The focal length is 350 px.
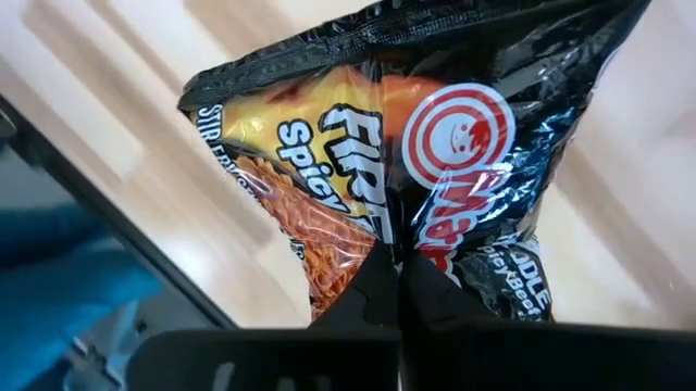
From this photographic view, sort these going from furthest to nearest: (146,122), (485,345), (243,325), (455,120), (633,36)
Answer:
(243,325), (146,122), (633,36), (455,120), (485,345)

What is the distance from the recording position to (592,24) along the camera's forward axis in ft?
0.236

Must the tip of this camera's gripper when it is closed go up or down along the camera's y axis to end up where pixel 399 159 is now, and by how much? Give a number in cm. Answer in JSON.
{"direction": "up", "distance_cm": 2.8}

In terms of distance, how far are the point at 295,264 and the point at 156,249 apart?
106mm

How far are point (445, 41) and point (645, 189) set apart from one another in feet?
0.563

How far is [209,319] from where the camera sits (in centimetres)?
26.5

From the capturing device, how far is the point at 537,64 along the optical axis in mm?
77

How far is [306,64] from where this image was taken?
0.096m

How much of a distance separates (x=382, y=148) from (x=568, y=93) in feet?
0.145

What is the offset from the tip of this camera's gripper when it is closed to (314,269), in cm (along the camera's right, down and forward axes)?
(-2.3, 0.5, 0.5)

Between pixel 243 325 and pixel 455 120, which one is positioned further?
pixel 243 325

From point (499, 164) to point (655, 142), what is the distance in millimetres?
149

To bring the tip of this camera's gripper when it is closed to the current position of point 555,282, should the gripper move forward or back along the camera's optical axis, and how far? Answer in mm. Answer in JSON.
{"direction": "forward", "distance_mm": 98}

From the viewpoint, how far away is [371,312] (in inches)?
2.48

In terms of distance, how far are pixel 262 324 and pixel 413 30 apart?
23.5 centimetres

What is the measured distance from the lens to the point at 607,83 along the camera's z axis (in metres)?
0.172

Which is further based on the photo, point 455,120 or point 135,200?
point 135,200

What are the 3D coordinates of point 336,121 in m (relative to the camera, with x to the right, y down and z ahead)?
(-0.004, -0.020, 0.091)

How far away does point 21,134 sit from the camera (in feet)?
0.785

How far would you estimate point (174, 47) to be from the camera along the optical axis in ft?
0.676

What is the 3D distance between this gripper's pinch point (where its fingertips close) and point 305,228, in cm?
2.6

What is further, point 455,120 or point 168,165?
point 168,165

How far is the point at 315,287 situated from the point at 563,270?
0.163m

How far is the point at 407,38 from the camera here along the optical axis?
0.275 ft

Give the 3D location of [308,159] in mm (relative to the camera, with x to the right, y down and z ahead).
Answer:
(-12, -11, 97)

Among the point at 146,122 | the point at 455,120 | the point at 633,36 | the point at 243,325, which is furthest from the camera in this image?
the point at 243,325

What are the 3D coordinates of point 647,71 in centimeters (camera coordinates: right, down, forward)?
(14.3, -6.1, 16.8)
